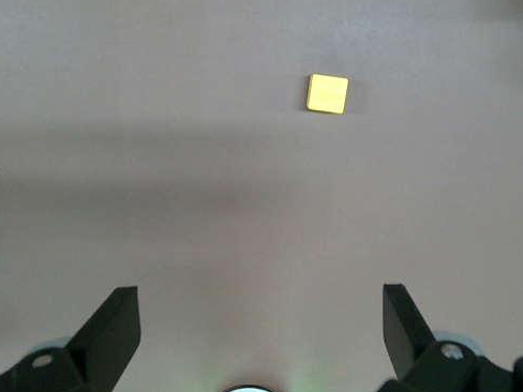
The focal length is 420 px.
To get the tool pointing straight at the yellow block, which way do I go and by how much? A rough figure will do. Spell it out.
right: seven centimetres and up: eight centimetres
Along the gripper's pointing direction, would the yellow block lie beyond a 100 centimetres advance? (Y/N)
N
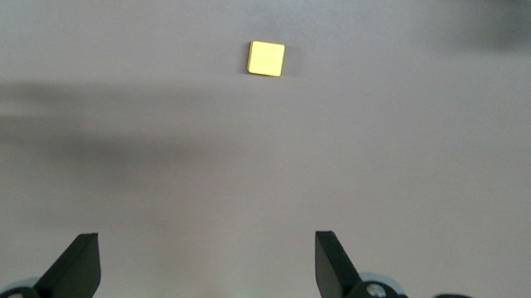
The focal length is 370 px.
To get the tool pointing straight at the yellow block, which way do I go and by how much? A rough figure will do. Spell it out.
right: seven centimetres and up: nine centimetres
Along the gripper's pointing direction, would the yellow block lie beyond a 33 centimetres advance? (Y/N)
Y
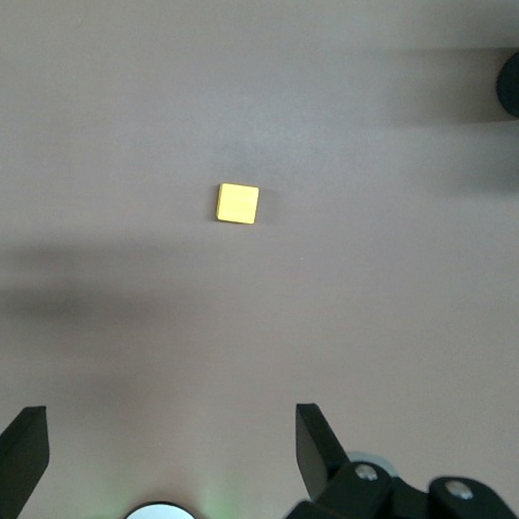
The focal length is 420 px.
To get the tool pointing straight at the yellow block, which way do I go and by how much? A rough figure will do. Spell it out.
right: six centimetres and up: eight centimetres
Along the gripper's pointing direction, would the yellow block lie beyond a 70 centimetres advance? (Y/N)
N
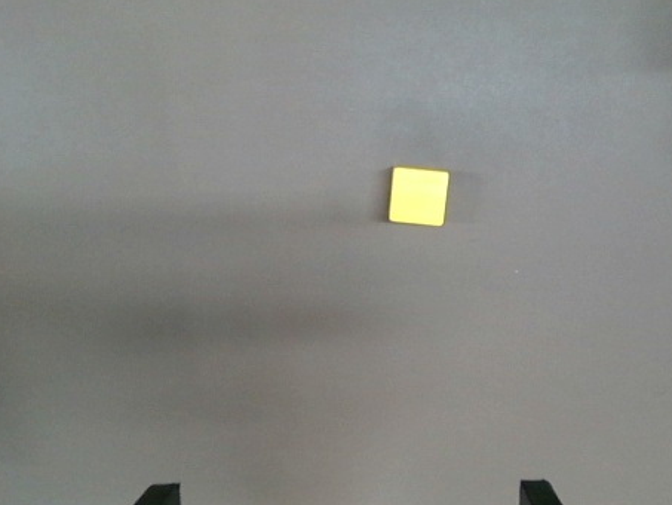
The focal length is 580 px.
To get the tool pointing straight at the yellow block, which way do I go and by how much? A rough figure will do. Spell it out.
right: four centimetres and up: ten centimetres
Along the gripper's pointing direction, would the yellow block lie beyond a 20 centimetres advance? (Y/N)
Y
